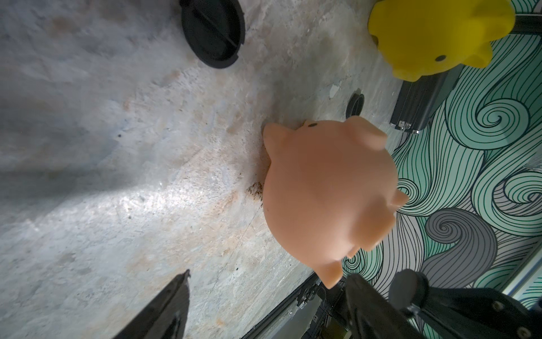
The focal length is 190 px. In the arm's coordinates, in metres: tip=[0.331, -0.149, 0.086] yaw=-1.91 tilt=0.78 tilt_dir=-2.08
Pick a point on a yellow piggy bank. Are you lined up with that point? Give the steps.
Yellow piggy bank: pixel (433, 36)
Spot straight below the gripper: (194, 200)
Offset right in the picture ≈ 0.221 m
Offset up in the picture ≈ 0.096 m
Picture right, in the arm's axes = (cos(yaw), sin(yaw)) = (cos(-1.91), sin(-1.91)) = (-0.333, -0.943)
Picture up, in the arm's axes = (-sin(yaw), cos(yaw)) = (0.943, -0.333)
Move = offset right × picture right + offset up × picture up = 0.221 × (-0.333, -0.943) + 0.096 × (0.943, -0.333) = (0.017, -0.240) m
New position = tip + move = (0.331, -0.149) + (0.017, -0.240) = (0.348, -0.389) m
Length of the move = √(0.017² + (-0.240)²) = 0.241 m
Lined up (within 0.02 m)? 0.241 ≥ 0.02, so no
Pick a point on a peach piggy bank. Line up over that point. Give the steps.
Peach piggy bank: pixel (334, 198)
Spot straight below the gripper: (194, 200)
Offset right in the picture ≈ 0.061 m
Offset up in the picture ≈ 0.013 m
Picture right, in the arm's axes = (cos(yaw), sin(yaw)) = (cos(-1.91), sin(-1.91)) = (-0.333, -0.943)
Picture up, in the arm's axes = (-sin(yaw), cos(yaw)) = (0.943, -0.333)
Move = offset right × picture right + offset up × picture up = 0.061 × (-0.333, -0.943) + 0.013 × (0.943, -0.333) = (-0.008, -0.062) m
New position = tip + move = (0.331, -0.149) + (-0.008, -0.062) = (0.323, -0.211) m
Length of the move = √((-0.008)² + (-0.062)²) = 0.063 m
Lined up already (within 0.02 m)? 0.063 ≥ 0.02, so no
